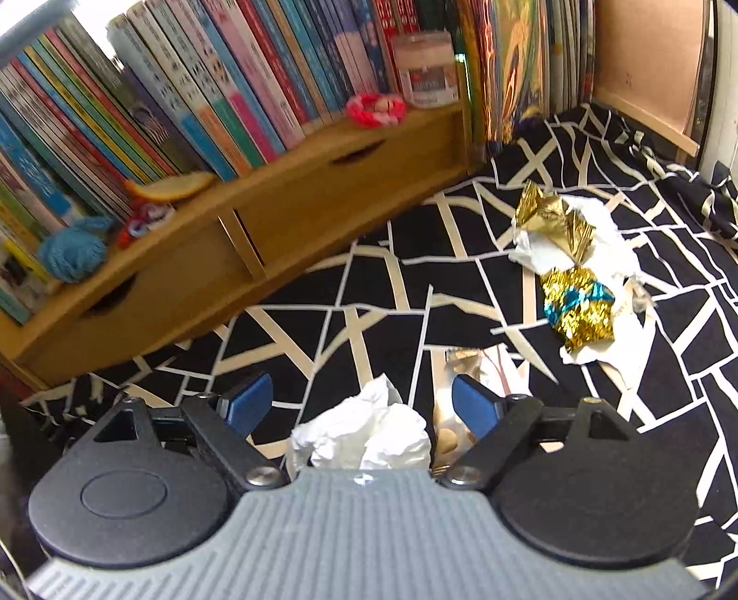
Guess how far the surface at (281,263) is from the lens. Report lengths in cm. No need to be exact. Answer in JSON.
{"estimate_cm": 28}
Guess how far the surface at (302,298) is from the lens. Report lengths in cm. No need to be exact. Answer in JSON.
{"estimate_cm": 25}
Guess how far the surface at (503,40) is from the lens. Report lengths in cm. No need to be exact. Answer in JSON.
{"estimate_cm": 23}
